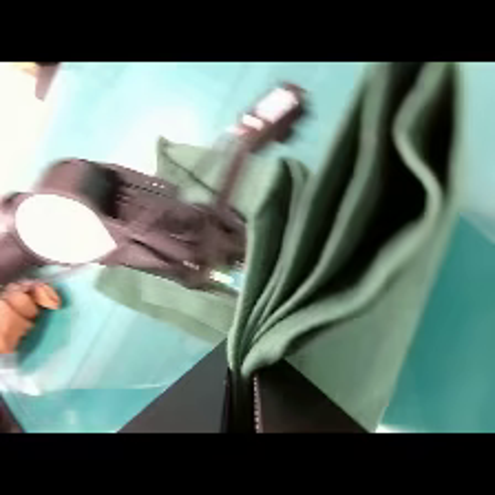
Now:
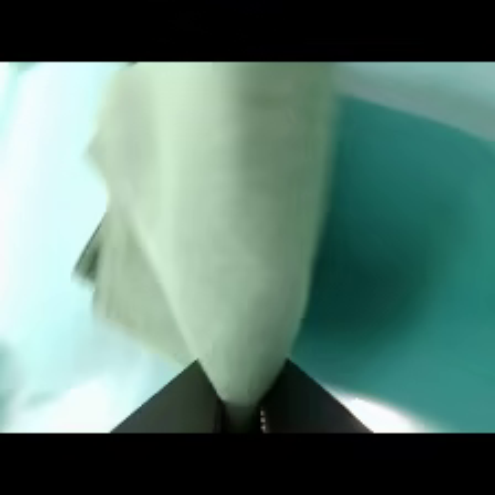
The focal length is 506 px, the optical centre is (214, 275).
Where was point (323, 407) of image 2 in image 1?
on the gripper
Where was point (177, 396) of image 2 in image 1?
on the gripper
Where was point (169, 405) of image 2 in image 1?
on the gripper
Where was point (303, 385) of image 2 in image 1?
on the gripper
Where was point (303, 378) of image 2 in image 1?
on the gripper
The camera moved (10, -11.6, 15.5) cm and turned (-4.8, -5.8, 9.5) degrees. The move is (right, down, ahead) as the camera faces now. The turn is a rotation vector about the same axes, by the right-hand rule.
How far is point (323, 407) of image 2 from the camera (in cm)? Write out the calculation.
In image 1: it moves with the camera, so can't triangulate
Depth ≈ 11.8 cm
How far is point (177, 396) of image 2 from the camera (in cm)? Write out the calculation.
In image 1: it moves with the camera, so can't triangulate
Depth ≈ 12.2 cm
